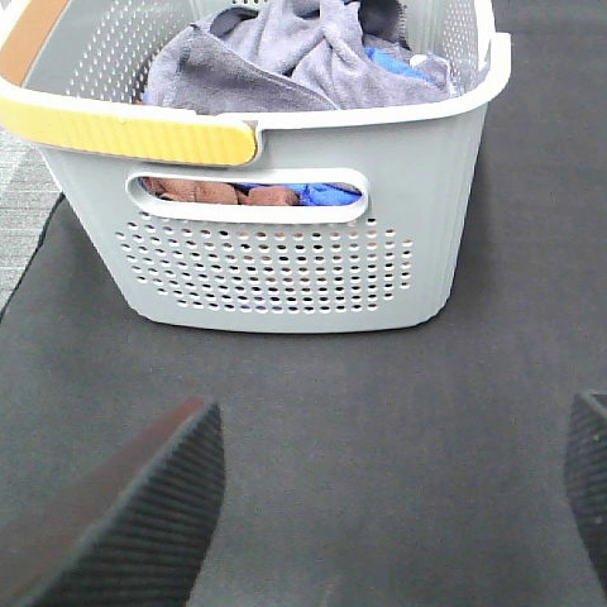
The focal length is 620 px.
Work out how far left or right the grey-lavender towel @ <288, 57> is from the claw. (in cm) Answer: Approximately 7.6 cm to the left.
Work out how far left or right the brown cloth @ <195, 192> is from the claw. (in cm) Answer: Approximately 13.3 cm to the left.
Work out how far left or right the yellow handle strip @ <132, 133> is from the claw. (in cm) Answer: Approximately 11.3 cm to the left.
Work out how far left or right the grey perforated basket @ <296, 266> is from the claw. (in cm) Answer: Approximately 5.3 cm to the left.
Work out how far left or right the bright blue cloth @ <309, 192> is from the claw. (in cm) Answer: Approximately 5.4 cm to the left.
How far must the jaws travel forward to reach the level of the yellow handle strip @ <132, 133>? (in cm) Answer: Still 18.2 cm.
